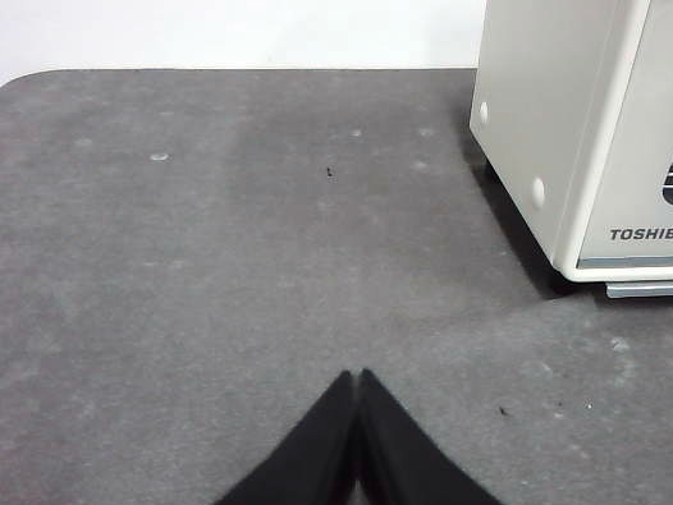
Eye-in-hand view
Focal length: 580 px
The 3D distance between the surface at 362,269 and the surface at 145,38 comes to 462mm.
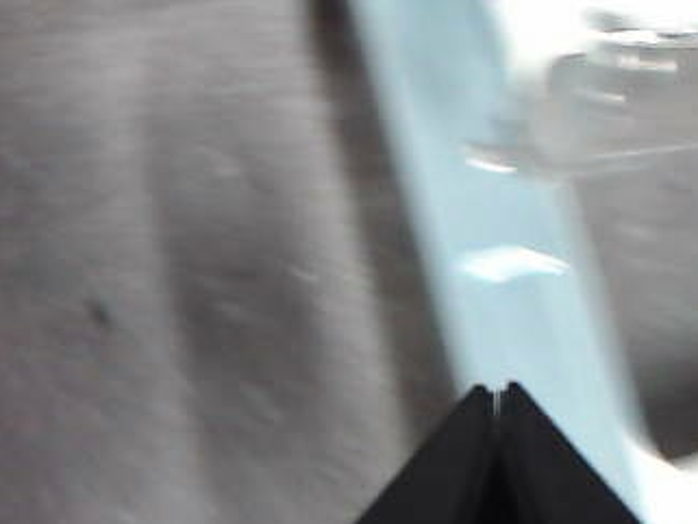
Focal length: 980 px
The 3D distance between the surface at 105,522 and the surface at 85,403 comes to 22mm.
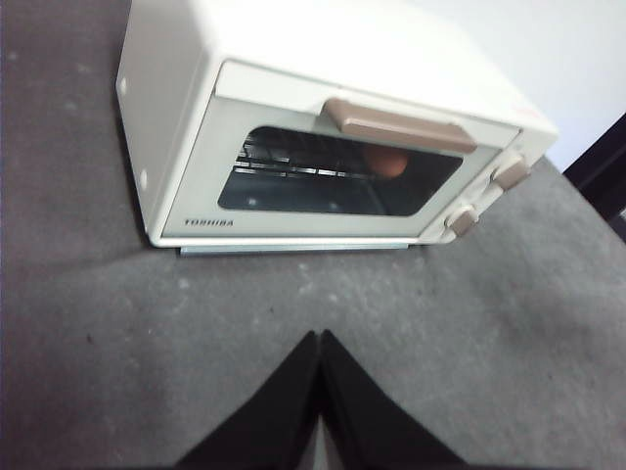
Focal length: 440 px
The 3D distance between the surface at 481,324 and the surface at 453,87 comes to 288mm.
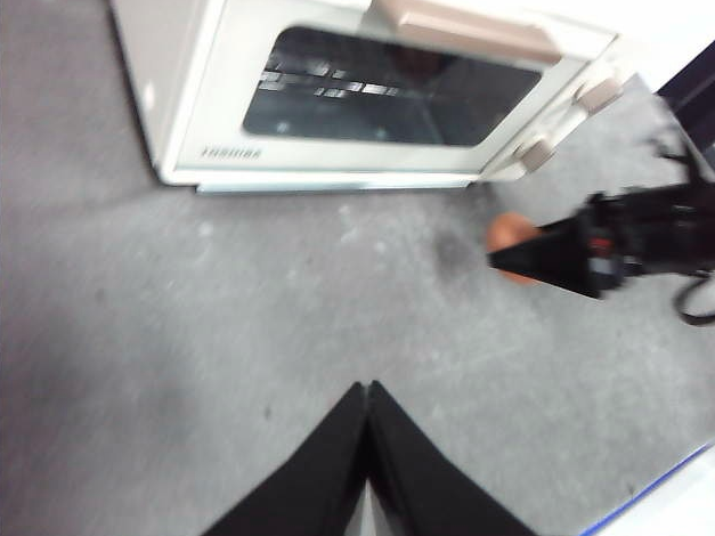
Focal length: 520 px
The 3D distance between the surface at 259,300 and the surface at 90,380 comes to 115mm.
